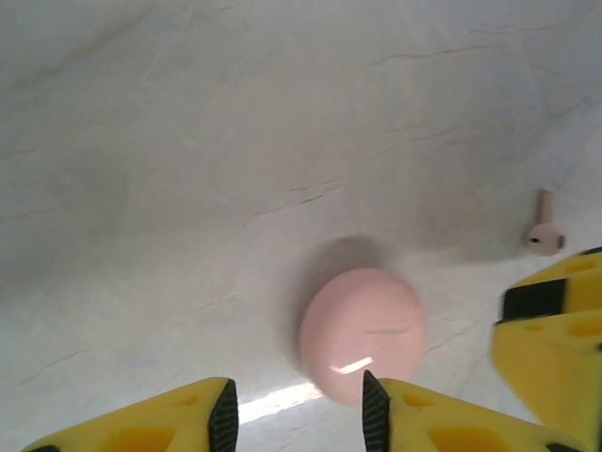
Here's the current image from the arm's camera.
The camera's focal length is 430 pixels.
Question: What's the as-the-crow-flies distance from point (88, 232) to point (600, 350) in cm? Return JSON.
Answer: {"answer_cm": 13.6}

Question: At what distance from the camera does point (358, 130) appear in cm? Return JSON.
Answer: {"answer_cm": 16.0}

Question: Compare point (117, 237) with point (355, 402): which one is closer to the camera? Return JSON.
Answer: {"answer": "point (117, 237)"}

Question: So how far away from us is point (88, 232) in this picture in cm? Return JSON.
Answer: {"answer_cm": 12.1}

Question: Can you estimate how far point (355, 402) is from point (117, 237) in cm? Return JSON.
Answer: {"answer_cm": 9.6}

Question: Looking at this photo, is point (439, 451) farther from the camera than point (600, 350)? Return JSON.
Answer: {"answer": false}

